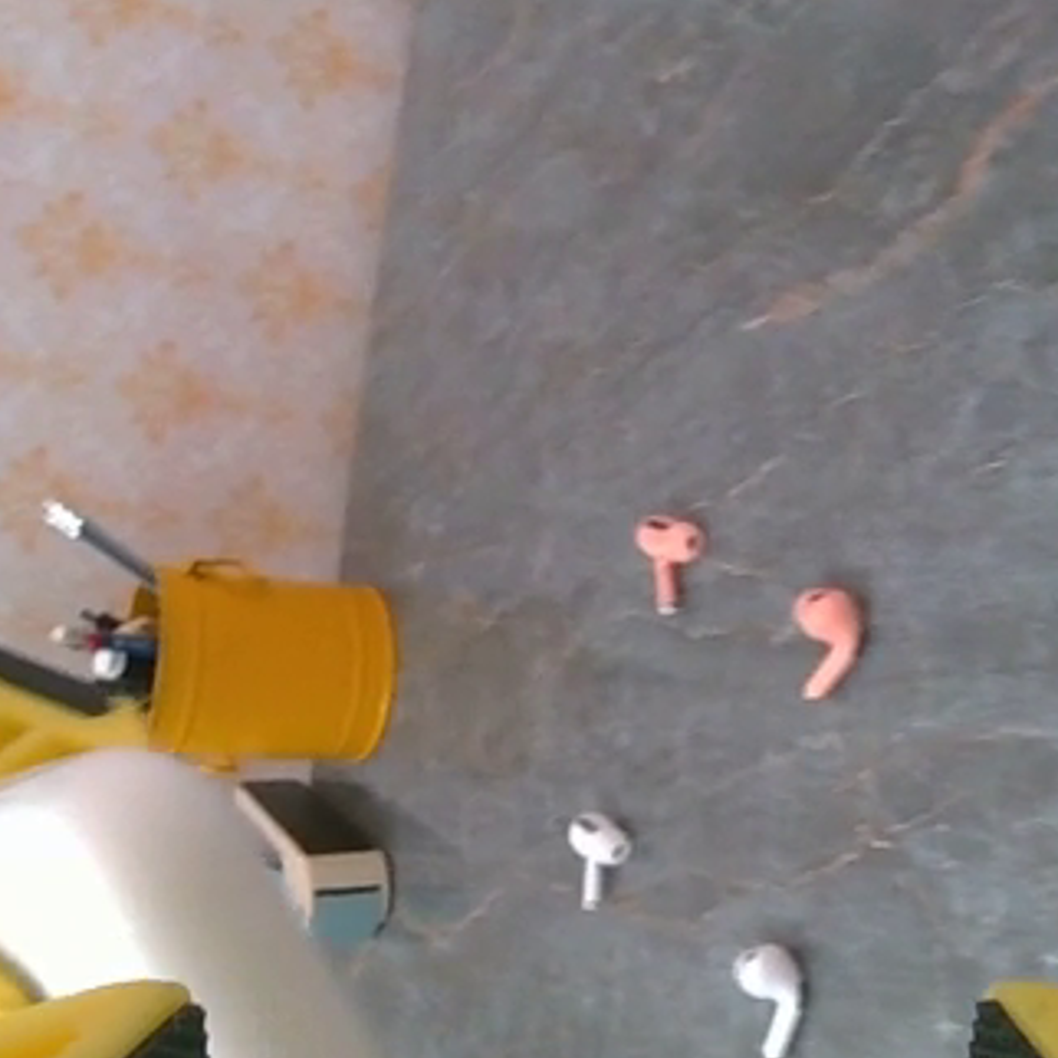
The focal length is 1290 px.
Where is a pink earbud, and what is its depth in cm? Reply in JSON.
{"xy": [826, 616], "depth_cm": 35.5}
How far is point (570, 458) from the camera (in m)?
0.510
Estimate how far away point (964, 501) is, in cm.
33.0
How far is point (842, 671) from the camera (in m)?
0.359
